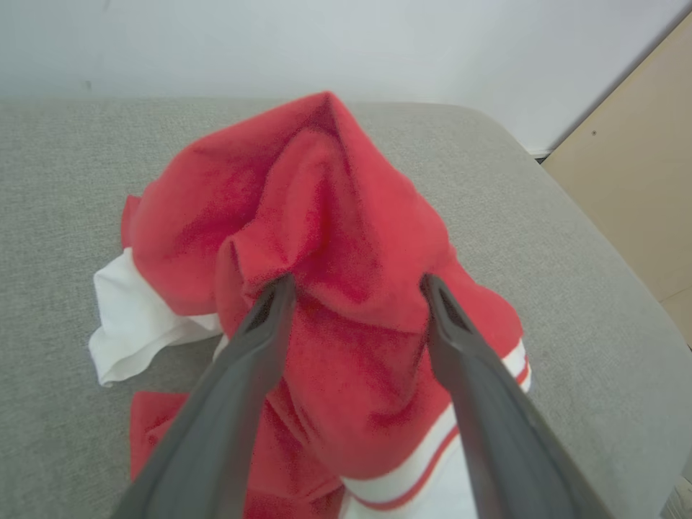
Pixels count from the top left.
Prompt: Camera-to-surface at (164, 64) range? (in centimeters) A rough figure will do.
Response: 43

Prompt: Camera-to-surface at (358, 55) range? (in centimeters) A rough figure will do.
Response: 56

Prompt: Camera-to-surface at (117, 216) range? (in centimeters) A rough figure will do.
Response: 20

